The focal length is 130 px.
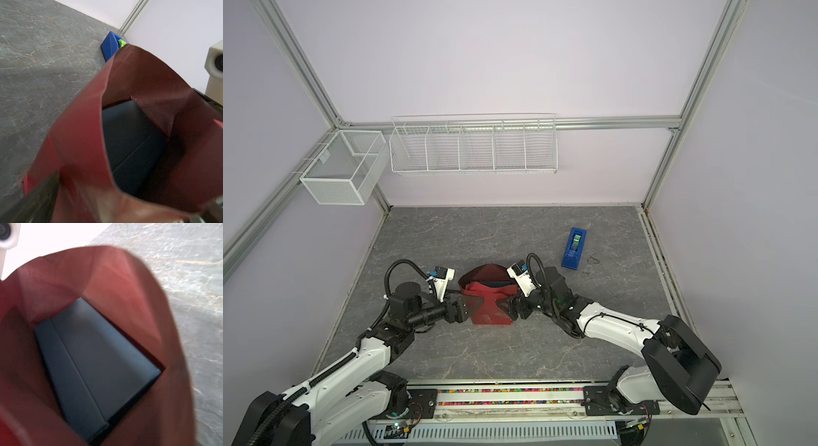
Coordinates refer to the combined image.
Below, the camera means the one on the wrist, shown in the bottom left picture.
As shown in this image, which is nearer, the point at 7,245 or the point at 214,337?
the point at 7,245

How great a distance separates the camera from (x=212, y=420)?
0.18m

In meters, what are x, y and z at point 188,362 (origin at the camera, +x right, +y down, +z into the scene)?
(0.117, 0.041, 0.221)

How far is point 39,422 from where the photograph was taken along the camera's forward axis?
58 mm

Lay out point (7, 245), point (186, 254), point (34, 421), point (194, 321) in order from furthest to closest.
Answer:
point (186, 254), point (194, 321), point (7, 245), point (34, 421)

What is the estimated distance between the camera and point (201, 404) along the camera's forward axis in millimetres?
192

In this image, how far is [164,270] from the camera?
33.5cm

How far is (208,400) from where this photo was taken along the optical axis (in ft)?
0.64

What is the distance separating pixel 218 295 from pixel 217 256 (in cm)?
11.2

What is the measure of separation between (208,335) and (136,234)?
408 mm

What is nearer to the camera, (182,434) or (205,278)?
(182,434)

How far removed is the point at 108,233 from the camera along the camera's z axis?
0.53 metres

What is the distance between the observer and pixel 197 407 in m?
0.19

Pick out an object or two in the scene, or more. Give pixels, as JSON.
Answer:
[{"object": "gift box", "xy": [95, 361]}]

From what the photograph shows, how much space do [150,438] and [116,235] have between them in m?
0.60

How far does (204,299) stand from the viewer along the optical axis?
26.9 centimetres

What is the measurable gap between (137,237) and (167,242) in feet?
0.38

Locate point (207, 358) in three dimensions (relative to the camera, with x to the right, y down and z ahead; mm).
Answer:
(141, 34, 218)
